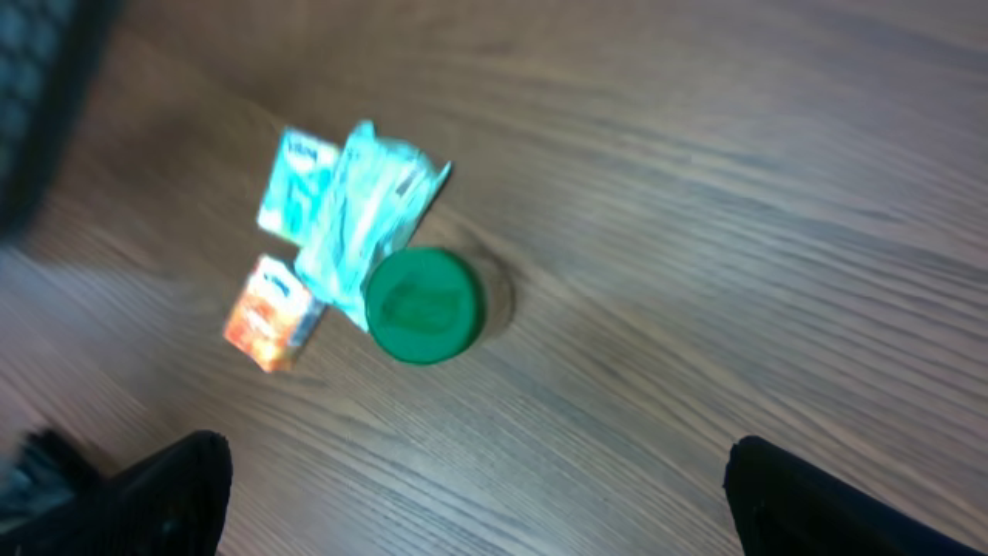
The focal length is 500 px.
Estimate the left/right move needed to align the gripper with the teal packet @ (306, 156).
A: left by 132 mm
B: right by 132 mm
A: left by 132 mm
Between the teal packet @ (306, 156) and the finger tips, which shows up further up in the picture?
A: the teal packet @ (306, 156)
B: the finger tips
A: the teal packet @ (306, 156)
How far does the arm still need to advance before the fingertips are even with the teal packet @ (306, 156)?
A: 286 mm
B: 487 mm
A: 286 mm
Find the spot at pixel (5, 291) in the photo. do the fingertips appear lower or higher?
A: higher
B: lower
B: lower
